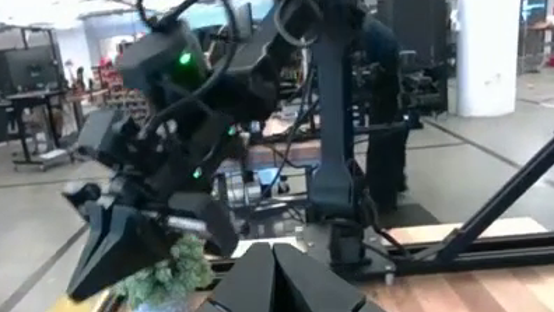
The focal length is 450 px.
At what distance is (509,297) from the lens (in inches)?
25.31

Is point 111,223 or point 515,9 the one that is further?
point 515,9

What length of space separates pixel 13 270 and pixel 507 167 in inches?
156.75

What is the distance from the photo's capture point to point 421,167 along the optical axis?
13.893ft

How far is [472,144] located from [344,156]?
15.018ft

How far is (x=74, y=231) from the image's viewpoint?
358.0 cm

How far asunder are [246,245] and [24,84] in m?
5.489

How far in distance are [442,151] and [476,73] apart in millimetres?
1300

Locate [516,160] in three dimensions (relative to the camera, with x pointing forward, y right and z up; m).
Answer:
(4.110, 2.068, -0.044)

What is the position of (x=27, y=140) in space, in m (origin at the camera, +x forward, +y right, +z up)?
(5.697, -3.279, 0.209)

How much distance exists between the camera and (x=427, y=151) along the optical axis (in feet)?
15.507

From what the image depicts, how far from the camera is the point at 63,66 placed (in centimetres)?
543.8

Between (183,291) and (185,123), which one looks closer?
(185,123)

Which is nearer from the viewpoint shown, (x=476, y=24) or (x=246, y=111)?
(x=246, y=111)

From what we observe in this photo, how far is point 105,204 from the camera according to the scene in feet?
1.243

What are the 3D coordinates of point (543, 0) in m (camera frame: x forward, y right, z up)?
(5.386, 2.935, 1.710)

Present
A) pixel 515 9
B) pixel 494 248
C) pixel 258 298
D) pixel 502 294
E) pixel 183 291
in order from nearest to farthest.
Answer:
pixel 258 298
pixel 183 291
pixel 502 294
pixel 494 248
pixel 515 9

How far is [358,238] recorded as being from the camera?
720 millimetres

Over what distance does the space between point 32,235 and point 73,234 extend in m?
0.374

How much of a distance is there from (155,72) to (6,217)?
14.793ft

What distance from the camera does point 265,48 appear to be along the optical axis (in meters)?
0.427

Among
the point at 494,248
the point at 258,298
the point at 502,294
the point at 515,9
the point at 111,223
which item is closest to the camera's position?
the point at 258,298

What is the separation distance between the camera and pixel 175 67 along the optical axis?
38.8cm
